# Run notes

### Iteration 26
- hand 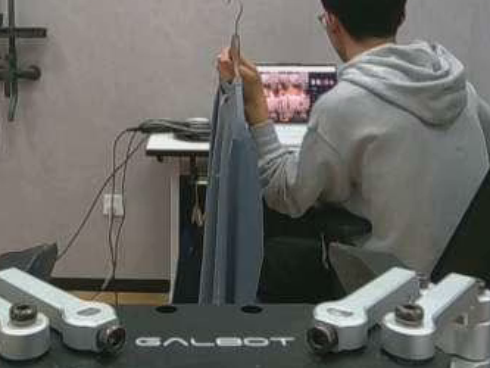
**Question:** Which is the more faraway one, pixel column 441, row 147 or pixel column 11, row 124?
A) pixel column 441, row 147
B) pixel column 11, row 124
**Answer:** B) pixel column 11, row 124


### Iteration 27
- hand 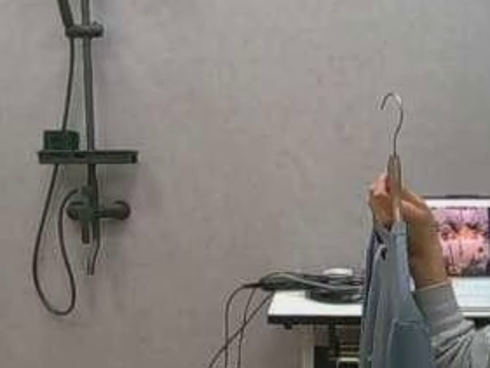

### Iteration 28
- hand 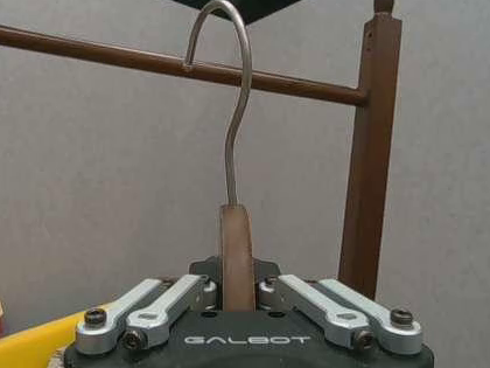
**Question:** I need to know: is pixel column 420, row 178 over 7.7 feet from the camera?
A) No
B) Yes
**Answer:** A) No

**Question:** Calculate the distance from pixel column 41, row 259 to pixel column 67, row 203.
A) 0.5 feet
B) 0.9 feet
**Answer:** B) 0.9 feet

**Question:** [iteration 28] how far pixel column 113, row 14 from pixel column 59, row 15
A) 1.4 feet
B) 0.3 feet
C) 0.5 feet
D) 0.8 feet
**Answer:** D) 0.8 feet


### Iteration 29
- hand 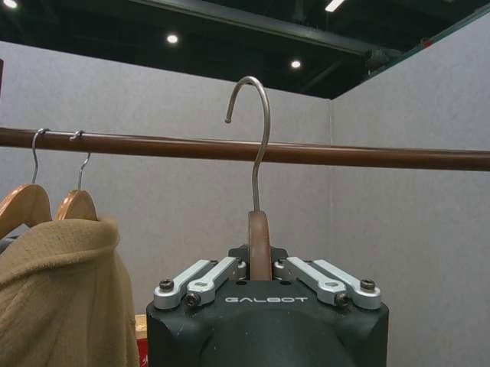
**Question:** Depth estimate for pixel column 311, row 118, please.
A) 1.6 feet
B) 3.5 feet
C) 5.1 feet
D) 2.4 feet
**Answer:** B) 3.5 feet

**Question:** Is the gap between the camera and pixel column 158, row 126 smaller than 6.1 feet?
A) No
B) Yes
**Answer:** B) Yes

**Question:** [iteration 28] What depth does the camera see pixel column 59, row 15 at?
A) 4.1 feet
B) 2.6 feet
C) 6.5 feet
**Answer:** C) 6.5 feet

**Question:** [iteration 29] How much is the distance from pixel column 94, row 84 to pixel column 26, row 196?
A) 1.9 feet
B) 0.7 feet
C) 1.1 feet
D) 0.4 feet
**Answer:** A) 1.9 feet


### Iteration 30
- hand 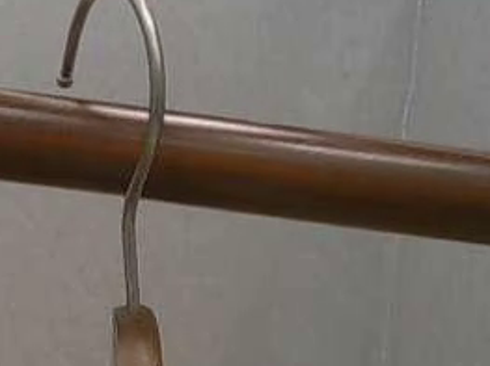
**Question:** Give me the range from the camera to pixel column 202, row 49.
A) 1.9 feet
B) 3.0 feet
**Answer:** B) 3.0 feet

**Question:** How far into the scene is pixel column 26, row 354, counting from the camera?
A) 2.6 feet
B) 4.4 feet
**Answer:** A) 2.6 feet

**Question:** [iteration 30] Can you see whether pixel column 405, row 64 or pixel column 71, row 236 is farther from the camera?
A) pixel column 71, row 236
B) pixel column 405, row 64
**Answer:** B) pixel column 405, row 64


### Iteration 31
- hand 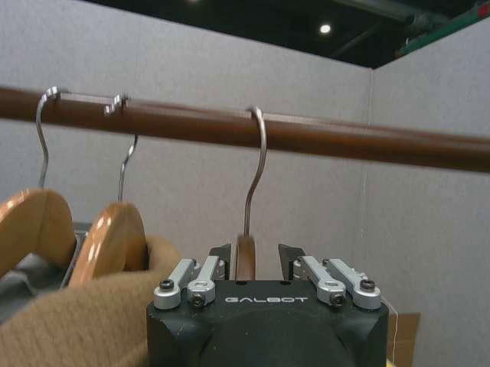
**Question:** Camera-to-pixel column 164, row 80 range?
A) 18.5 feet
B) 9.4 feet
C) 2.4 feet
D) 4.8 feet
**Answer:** C) 2.4 feet

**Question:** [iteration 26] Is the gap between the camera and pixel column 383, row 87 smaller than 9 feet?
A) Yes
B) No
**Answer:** A) Yes

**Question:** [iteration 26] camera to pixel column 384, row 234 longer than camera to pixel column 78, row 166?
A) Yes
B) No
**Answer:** B) No

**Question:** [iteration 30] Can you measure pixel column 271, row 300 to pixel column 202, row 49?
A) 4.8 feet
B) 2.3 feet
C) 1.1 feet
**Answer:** C) 1.1 feet

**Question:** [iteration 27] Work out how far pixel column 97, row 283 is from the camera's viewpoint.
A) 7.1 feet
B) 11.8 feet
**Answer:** A) 7.1 feet

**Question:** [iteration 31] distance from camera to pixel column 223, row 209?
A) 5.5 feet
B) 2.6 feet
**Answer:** B) 2.6 feet

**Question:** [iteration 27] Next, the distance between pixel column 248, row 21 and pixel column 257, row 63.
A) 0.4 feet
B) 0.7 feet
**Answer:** A) 0.4 feet

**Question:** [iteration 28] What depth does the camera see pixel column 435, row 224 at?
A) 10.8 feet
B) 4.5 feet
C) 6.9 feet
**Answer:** B) 4.5 feet

